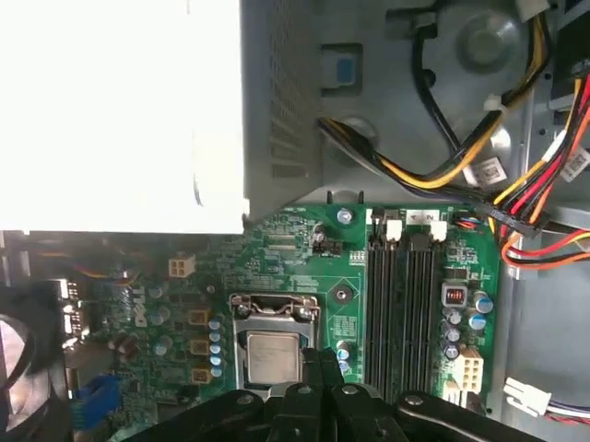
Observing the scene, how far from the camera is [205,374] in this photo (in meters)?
0.22

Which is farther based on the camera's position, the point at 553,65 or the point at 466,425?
the point at 553,65

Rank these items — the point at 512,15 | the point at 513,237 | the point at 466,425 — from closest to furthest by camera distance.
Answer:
the point at 466,425
the point at 513,237
the point at 512,15

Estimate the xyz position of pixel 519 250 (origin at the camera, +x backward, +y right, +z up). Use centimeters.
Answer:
(-17.0, 10.6, -1.0)

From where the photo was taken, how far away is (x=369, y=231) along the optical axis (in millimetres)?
197

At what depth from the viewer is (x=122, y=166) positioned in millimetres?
59

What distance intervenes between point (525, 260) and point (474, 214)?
0.03 metres

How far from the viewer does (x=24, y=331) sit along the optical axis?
6.47 inches

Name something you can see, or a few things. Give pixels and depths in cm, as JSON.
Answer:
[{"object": "cpu", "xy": [274, 358], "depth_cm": 21.1}]

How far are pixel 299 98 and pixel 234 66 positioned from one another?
0.213ft

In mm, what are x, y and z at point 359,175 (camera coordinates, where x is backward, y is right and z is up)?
(-204, 37, 29)

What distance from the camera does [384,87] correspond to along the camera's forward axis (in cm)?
19.5

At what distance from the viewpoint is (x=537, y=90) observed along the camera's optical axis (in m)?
0.18

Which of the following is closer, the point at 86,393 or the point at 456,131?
the point at 456,131

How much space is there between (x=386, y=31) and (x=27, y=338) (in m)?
0.23

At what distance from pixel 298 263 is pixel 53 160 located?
6.13 inches

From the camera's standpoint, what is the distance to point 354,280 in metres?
0.20

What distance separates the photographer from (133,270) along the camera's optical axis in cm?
22.2
